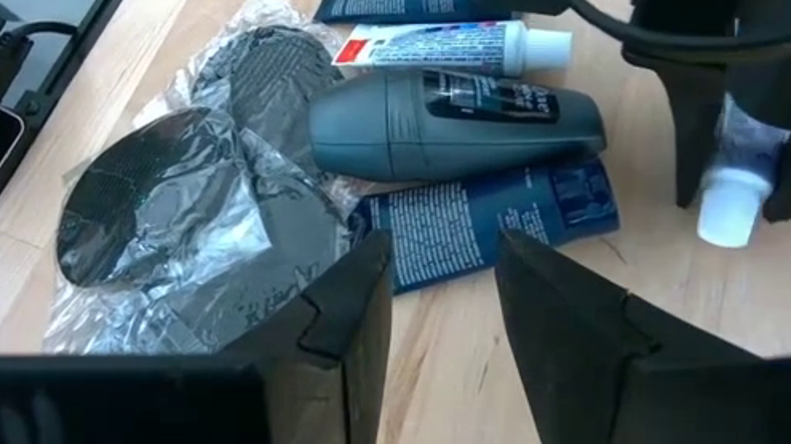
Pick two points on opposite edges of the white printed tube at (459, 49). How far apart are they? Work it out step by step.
Actual span ≈ 10.3 cm
Edges: (339, 49), (571, 49)
Span in the image = 571 − 339 = 232 px
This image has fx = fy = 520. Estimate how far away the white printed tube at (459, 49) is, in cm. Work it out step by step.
Distance from the camera = focal length × actual span ÷ span in the image = 520 × 10.3 ÷ 232 = 23.1 cm
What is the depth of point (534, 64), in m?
0.215
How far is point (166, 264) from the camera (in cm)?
19.9
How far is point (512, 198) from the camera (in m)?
0.183
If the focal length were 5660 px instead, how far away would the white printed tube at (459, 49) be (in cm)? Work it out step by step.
Distance from the camera = focal length × actual span ÷ span in the image = 5660 × 10.3 ÷ 232 = 251.3 cm
